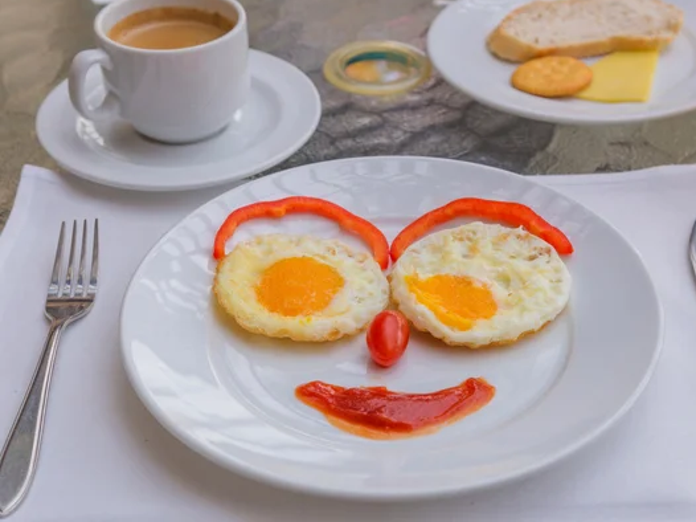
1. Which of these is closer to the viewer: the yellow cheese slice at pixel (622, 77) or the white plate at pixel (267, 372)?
The white plate is in front.
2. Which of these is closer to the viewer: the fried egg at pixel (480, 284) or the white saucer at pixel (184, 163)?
The fried egg is in front.
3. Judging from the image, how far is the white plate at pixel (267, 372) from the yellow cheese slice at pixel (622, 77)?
I'd say 33 centimeters.
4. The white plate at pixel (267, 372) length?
It's 25 centimeters long.
